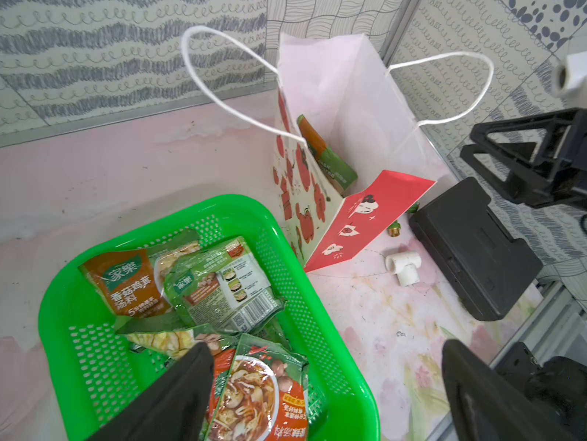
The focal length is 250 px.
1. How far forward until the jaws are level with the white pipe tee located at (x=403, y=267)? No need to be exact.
About 12 in.
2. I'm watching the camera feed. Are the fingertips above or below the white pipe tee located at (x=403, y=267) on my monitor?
In the image, the fingertips are below the white pipe tee located at (x=403, y=267).
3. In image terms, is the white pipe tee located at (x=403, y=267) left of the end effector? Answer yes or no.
No.
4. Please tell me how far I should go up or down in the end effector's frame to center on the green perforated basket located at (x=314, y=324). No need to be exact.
It's 8 in down.
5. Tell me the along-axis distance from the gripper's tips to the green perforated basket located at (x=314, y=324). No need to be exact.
That'd be 7 in.
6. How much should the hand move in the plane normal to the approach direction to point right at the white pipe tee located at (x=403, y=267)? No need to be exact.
Move 6 in right and 8 in down.
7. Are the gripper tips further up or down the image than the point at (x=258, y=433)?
In the image, the gripper tips appear further up.
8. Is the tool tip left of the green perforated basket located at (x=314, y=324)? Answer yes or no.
No.
